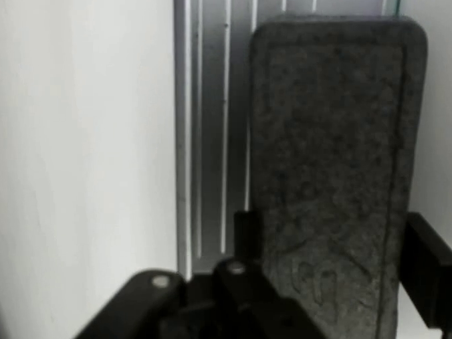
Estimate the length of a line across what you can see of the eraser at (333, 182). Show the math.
Actual size ≈ 4.7 cm
Edges: (249, 180), (410, 184)
Size in pixels = √((410 − 249)² + (184 − 180)²) = 161 px
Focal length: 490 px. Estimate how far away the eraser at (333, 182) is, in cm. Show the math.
Distance = focal length × actual size / size in pixels = 490 × 4.7 / 161 = 14.3 cm
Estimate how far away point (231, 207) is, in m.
0.161
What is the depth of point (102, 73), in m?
0.351
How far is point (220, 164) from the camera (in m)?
0.157
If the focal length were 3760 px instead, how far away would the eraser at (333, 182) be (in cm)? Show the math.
Distance = focal length × actual size / size in pixels = 3760 × 4.7 / 161 = 109.8 cm
